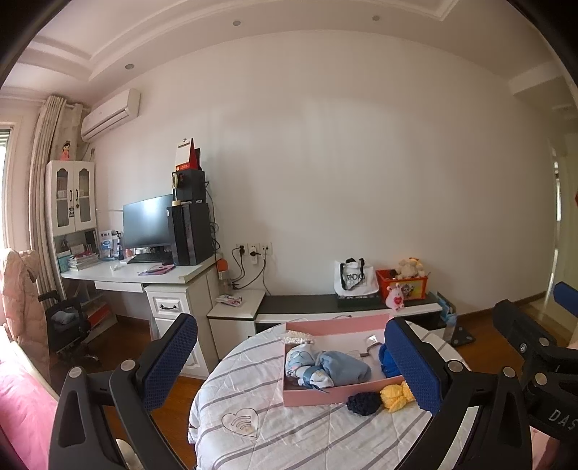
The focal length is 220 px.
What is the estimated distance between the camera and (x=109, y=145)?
1.397 m

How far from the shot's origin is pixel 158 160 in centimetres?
140.2

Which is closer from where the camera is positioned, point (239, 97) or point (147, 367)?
point (147, 367)

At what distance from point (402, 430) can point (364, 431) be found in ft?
0.220

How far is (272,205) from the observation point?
1430 millimetres

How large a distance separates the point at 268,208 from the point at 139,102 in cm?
150.9

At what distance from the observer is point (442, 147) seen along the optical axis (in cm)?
121.3

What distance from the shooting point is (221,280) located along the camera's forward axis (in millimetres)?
1490

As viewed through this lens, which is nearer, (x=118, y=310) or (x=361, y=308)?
(x=361, y=308)

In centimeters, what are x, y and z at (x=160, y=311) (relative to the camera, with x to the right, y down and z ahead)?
(-67.8, 28.6, 111.4)

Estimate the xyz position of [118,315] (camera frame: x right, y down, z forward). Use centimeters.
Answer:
(-178.0, 60.2, 195.6)

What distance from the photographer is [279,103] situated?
1243 mm

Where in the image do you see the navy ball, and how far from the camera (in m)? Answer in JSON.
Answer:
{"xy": [363, 403], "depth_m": 0.317}

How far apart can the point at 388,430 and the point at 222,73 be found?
1.962 metres

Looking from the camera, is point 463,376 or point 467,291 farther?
point 467,291

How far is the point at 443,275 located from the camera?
146.5cm

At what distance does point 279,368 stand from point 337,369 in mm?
148

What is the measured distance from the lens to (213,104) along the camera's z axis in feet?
4.157
